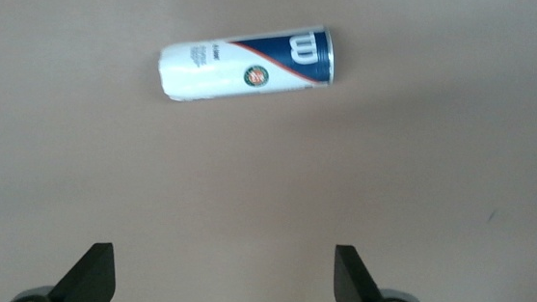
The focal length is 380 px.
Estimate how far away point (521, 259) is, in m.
0.574
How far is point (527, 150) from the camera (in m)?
0.534
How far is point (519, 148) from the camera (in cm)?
53.4
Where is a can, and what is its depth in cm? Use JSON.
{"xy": [284, 61], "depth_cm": 44.0}
